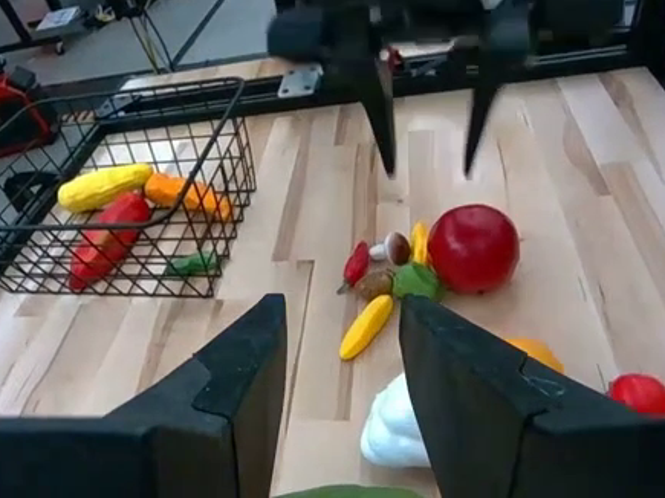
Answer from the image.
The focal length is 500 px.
**Is the green fruit at (x=415, y=278) right of the claw? Yes or no?**
yes

**left or right: gripper position relative to the red tomato at (x=473, y=239) in the image?**
left

**Would the fingertips stop short of the green fruit at (x=415, y=278) with the gripper advancing 0.5 m? Yes or no?**
no

